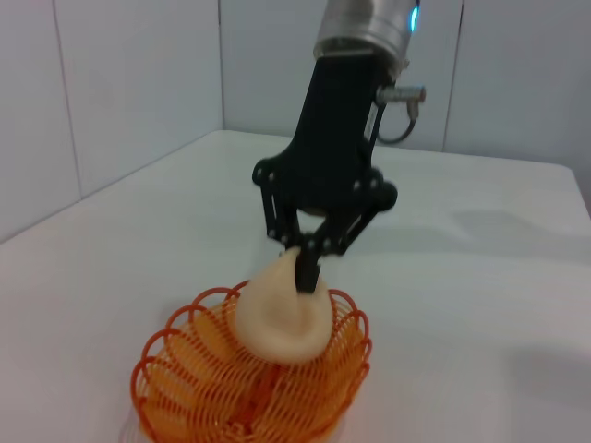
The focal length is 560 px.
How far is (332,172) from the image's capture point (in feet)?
1.112

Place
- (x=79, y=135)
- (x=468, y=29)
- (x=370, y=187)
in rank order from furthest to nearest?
(x=468, y=29) > (x=79, y=135) > (x=370, y=187)

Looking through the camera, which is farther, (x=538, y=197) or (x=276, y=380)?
(x=538, y=197)

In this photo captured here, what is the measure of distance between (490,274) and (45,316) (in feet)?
1.316

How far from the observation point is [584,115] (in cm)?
82.5

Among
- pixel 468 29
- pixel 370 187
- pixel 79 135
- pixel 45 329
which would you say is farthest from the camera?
pixel 468 29

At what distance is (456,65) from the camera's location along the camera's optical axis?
0.844 m

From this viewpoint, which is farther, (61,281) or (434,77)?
(434,77)

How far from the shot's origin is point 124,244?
0.580 m

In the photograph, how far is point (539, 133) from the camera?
0.853 meters

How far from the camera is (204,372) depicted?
1.250 feet

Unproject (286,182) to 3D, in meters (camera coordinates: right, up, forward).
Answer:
(-0.002, 0.026, 0.349)

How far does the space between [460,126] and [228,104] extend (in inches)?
15.18

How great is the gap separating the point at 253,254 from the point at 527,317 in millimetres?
258

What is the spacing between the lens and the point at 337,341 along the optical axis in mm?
407

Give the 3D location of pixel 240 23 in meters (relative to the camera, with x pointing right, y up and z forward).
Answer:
(-0.078, 0.323, 0.909)

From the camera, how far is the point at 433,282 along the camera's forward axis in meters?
0.527

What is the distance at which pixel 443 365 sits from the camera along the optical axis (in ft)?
1.371

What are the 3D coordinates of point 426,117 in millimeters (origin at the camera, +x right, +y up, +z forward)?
(215, 167, 886)

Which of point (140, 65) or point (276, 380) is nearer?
point (276, 380)

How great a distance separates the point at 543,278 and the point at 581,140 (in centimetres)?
39.3

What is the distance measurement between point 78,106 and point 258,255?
0.909 feet

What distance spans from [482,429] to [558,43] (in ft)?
2.080
